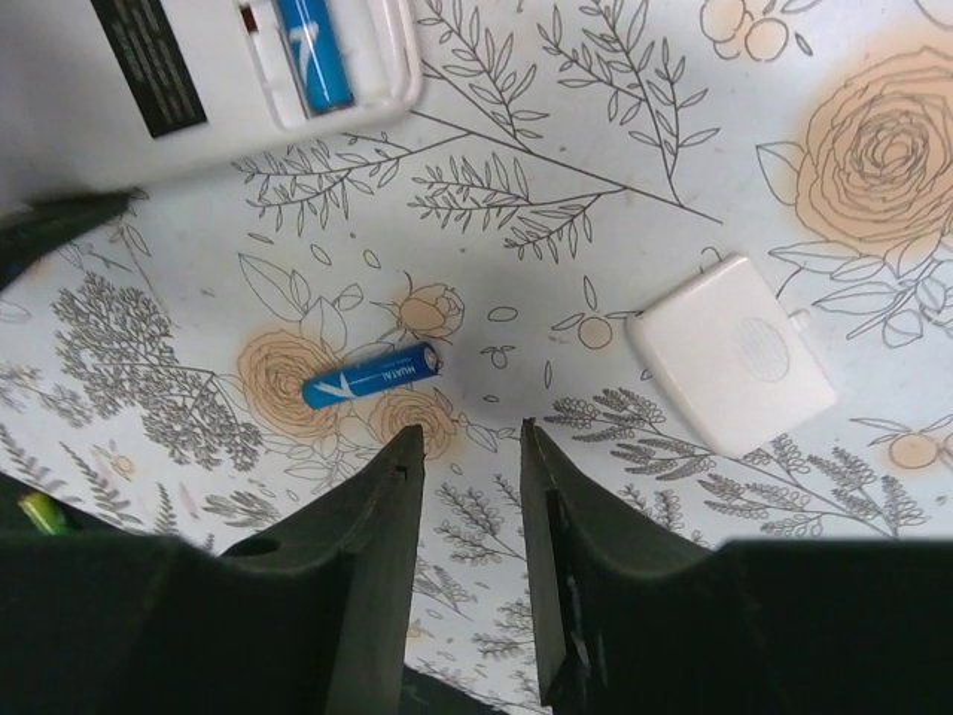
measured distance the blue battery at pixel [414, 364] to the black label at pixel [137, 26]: 10.4 centimeters
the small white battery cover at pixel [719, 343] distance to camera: 14.7 centimeters
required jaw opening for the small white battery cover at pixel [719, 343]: 3.4 centimeters
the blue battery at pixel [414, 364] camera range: 16.9 centimeters
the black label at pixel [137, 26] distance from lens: 13.1 centimeters
